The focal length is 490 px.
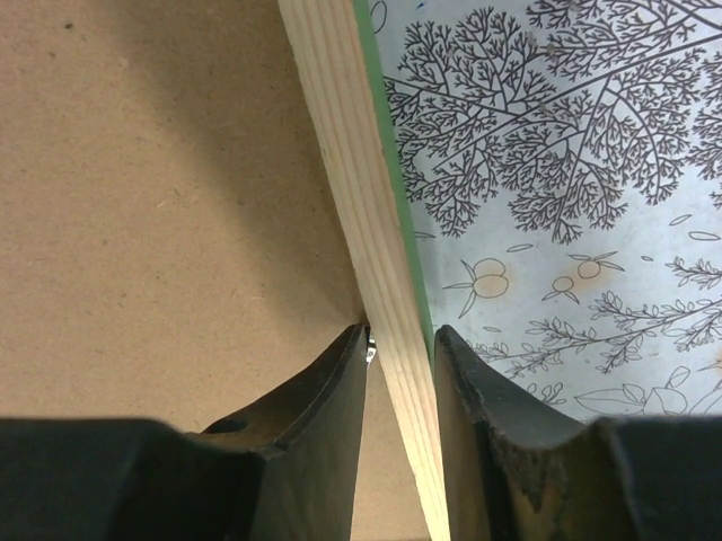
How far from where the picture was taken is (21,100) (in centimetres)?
13.2

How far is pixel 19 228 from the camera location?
154mm

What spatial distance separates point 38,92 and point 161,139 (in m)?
0.032

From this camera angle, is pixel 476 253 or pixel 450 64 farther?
pixel 476 253

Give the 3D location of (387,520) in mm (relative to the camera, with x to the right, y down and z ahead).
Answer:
(12, 111, 215)

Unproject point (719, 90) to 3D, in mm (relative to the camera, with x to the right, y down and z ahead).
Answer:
(88, -45, 113)

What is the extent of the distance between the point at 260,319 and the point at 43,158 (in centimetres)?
7.4

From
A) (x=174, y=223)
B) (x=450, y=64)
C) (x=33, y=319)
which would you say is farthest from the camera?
(x=33, y=319)

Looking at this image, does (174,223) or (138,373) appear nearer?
(174,223)

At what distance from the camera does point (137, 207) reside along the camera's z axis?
14.4 centimetres

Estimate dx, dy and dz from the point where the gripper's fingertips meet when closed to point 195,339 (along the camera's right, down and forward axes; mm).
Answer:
(-67, 3, 20)

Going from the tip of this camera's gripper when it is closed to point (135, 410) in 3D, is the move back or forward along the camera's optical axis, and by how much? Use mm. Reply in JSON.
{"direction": "forward", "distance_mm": 45}

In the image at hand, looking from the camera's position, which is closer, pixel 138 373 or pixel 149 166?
pixel 149 166

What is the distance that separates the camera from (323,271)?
147 millimetres

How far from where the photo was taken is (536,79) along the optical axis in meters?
0.119

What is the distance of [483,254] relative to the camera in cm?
14.7

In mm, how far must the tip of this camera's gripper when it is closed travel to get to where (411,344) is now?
5

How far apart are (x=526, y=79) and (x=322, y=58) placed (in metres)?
0.051

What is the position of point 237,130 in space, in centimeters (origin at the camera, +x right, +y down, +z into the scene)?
(-3.1, -3.6, 12.7)

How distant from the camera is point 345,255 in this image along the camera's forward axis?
0.144 metres

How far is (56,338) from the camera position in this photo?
178 millimetres

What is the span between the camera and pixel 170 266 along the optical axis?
15.4cm

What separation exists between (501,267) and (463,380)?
63 millimetres

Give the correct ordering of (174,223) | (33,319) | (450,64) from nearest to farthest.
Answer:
(450,64) → (174,223) → (33,319)

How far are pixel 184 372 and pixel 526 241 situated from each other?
0.126m

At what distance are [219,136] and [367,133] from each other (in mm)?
39

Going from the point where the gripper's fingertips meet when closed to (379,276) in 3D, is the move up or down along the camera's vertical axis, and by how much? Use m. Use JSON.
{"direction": "up", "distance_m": 0.018}
